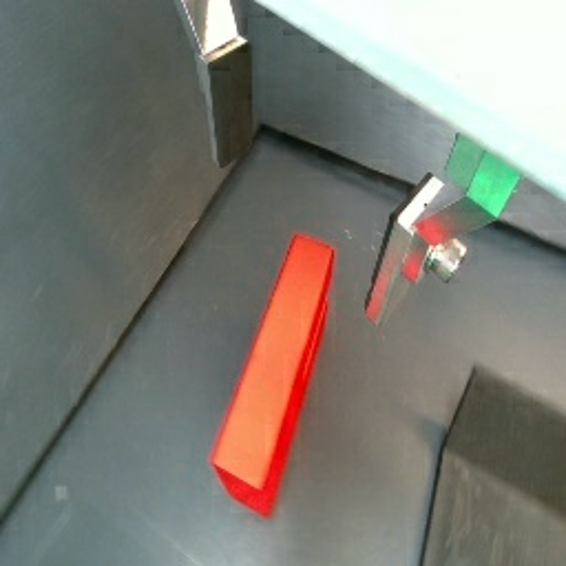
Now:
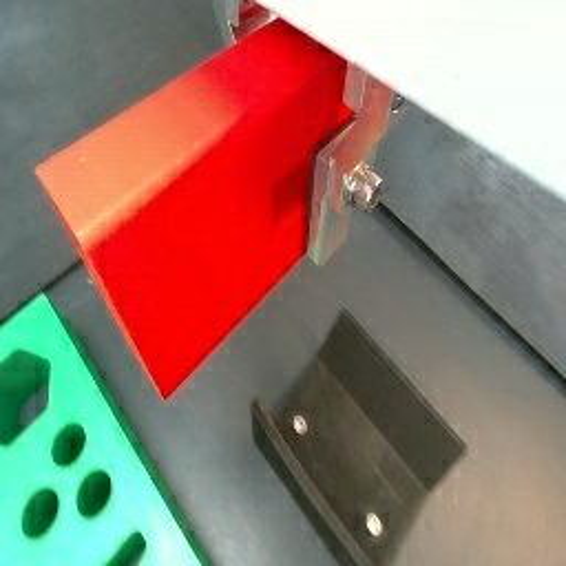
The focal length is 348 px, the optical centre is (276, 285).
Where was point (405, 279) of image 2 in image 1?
[501, 280]
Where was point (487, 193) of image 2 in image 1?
out of view
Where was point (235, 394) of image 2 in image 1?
out of view
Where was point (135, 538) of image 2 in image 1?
out of view
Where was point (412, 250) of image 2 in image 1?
[492, 239]
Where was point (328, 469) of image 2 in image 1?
out of view
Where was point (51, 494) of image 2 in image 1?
out of view
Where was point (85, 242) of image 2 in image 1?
moved
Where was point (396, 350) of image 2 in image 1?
[536, 384]
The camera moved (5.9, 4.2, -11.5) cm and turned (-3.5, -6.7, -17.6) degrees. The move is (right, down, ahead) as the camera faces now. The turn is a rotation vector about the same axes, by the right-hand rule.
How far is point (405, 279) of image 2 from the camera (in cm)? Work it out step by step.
Match in image 1: (501, 280)
Lens distortion: small
Corrected for the turn = (501, 280) rotated by (3.5, 6.7, 17.6) degrees = (555, 338)
Disparity in x = 555 - 405 = 150 px
Pixels from centre = 555 - 276 = 279 px
Depth = (focal length × move right - pixels from centre × move ahead) / disparity = (348 × 5.9 - 279 × (-11.5)) / 150 = (2053.2 - (-3208.5)) / 150 = 5261.7 / 150 = 35.1 cm
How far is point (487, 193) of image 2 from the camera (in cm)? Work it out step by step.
Match in image 1: out of view, so can't triangulate
Depth ≈ 32.6 cm
